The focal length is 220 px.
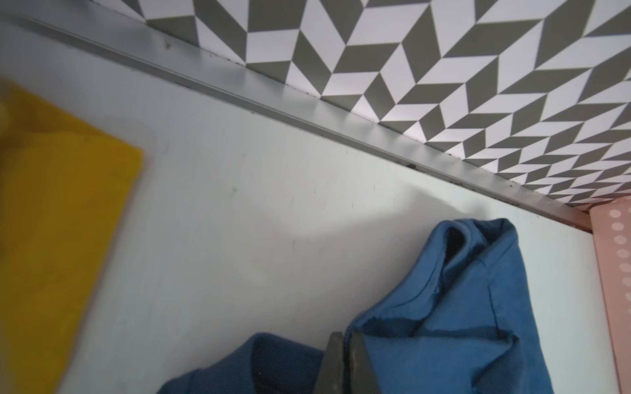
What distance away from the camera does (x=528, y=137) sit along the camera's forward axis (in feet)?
0.669

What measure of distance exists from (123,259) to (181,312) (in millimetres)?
30

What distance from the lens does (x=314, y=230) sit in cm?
13.4

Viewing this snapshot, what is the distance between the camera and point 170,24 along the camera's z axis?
0.413ft

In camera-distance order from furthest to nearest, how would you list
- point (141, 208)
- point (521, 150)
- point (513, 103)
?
1. point (521, 150)
2. point (513, 103)
3. point (141, 208)

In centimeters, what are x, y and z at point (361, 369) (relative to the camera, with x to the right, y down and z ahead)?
(1.0, 4.7, 6.8)

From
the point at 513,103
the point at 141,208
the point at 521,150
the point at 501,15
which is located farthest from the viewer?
the point at 521,150

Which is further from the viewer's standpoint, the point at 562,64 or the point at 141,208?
the point at 562,64

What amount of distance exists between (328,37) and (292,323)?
153 mm

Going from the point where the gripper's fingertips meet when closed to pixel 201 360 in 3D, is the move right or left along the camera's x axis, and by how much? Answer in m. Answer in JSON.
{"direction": "left", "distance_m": 0.054}

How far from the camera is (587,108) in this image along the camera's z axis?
0.560 feet

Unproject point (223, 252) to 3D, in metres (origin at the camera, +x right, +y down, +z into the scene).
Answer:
(-0.053, 0.021, 0.110)

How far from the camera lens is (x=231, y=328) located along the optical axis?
104 millimetres

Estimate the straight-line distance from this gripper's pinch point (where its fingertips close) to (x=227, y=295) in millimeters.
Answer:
52

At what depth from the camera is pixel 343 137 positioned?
171 millimetres

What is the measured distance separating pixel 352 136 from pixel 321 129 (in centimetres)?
2.6

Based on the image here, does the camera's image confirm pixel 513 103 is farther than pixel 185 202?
Yes

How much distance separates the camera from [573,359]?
22.9cm

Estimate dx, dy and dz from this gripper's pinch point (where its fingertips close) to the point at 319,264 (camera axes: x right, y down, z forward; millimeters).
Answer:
(-6, -19, 35)

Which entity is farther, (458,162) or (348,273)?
(458,162)

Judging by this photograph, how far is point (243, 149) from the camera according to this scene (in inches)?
5.09

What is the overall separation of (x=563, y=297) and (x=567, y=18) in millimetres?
267

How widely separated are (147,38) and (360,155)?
14.5 cm

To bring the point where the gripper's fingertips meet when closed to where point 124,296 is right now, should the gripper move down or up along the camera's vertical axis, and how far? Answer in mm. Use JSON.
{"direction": "up", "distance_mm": 18}

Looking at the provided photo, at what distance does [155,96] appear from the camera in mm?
118

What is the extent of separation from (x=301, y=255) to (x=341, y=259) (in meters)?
0.026

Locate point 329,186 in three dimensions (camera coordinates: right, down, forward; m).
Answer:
(0.000, -0.013, 0.150)
